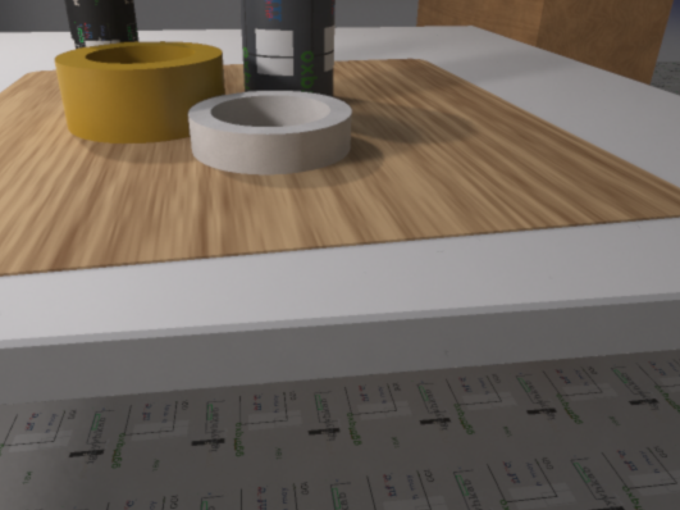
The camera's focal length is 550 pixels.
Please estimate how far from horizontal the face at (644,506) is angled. 0°
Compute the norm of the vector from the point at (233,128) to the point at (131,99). 8.4 cm
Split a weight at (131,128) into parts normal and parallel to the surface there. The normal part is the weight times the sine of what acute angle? 0°
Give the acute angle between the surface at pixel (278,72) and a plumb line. 0°
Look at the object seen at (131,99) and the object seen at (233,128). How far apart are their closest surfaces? 0.5 cm
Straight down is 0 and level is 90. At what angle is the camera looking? 60°
